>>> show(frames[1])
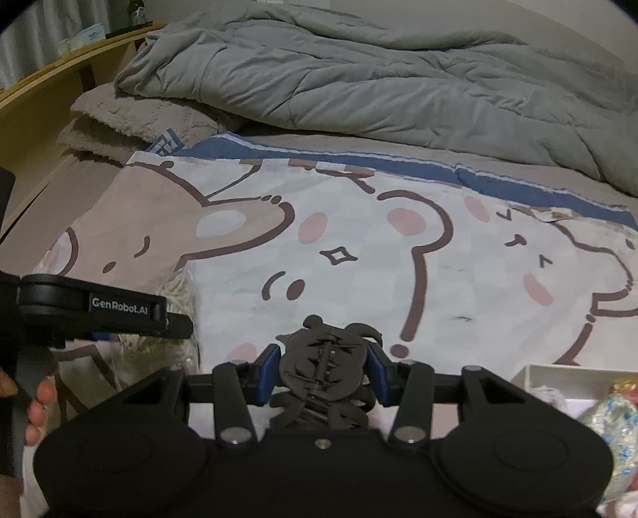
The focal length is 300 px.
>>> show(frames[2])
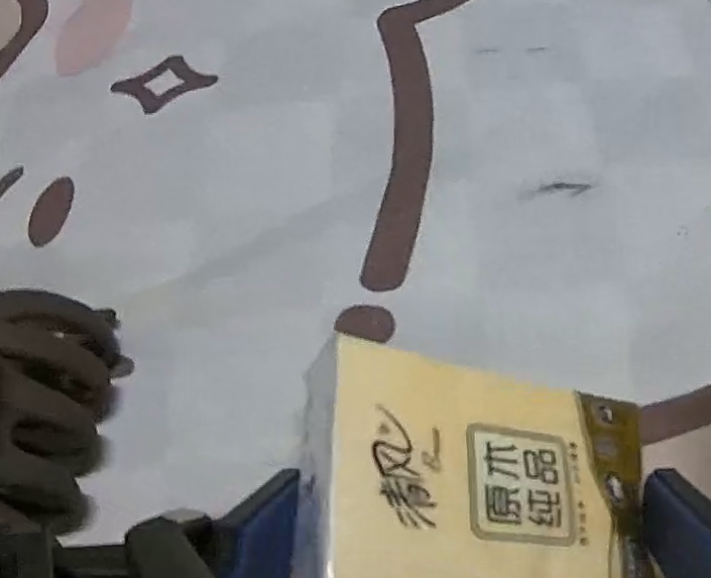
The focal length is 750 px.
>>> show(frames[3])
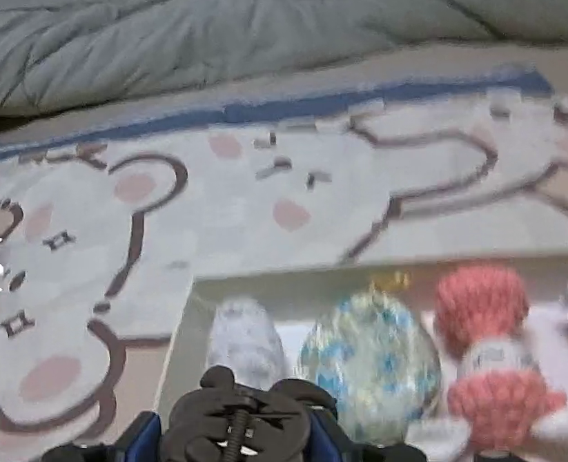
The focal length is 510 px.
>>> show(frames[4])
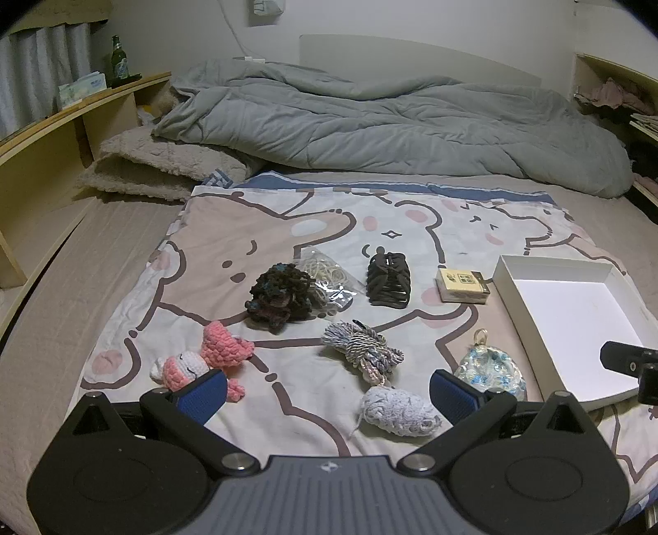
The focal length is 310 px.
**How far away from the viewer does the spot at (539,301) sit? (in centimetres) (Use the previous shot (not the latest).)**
32.6 cm

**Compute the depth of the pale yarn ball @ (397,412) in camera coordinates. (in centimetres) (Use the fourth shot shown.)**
27.2 cm

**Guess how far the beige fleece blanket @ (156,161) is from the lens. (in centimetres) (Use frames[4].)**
60.7 cm

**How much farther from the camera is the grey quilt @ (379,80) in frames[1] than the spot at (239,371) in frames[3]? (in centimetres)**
21.0 cm

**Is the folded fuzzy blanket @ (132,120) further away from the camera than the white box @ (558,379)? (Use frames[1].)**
yes

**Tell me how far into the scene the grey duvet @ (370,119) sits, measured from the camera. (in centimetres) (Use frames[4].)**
80.4 cm

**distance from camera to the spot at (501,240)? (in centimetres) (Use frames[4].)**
55.2 cm

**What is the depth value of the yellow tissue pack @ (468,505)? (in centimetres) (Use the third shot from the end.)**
12.0 cm

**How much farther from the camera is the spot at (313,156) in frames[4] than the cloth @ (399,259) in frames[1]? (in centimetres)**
46.1 cm

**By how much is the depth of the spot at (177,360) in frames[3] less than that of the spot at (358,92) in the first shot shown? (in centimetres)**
18.9 cm

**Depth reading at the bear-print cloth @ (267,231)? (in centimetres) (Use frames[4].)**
55.9 cm

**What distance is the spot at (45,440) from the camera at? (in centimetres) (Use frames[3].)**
29.2 cm

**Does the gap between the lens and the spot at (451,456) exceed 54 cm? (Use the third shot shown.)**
no

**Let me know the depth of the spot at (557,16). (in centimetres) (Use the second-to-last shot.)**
67.1 cm

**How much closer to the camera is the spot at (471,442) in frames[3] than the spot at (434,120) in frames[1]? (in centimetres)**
23.4 cm

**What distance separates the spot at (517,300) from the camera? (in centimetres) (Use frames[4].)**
38.1 cm

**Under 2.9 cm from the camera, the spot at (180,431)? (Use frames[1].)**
no

